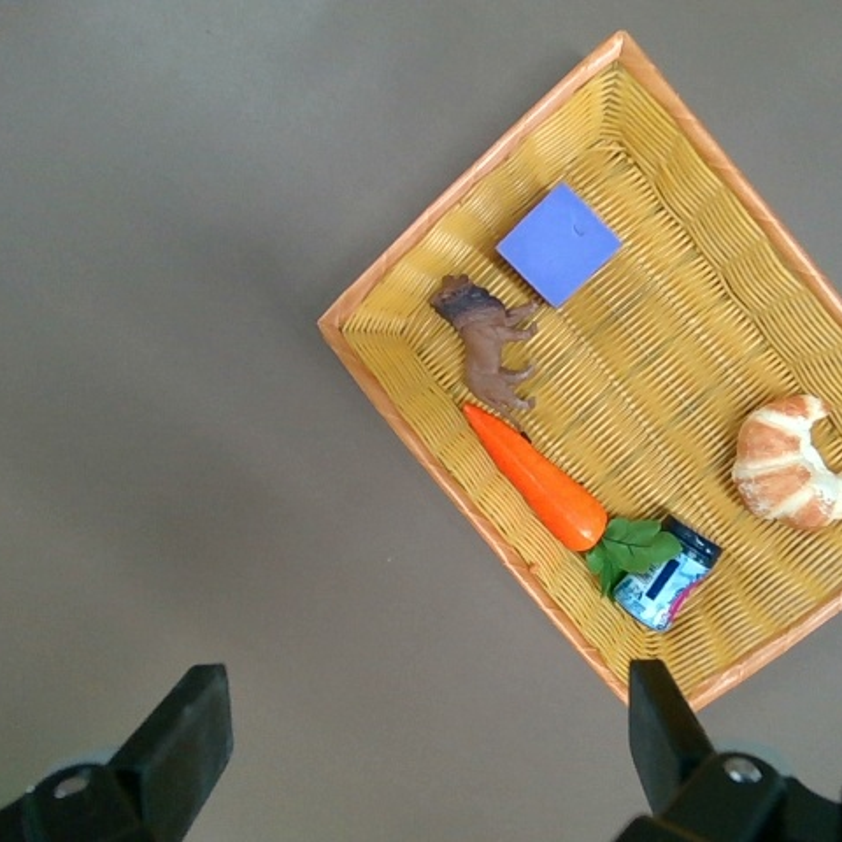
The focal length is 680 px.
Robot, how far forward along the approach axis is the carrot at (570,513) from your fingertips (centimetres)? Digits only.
33.4
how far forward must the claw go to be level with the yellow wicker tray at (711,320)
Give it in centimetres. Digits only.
35.7
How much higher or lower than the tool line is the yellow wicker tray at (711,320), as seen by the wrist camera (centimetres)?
9.7 up
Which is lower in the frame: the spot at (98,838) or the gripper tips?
The spot at (98,838)
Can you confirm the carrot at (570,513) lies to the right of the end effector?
Yep
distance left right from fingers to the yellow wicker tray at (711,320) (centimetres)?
19.1 to the right
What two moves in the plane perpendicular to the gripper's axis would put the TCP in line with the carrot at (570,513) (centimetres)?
8.4 to the right; 4.5 down
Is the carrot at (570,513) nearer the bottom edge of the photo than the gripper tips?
Nope
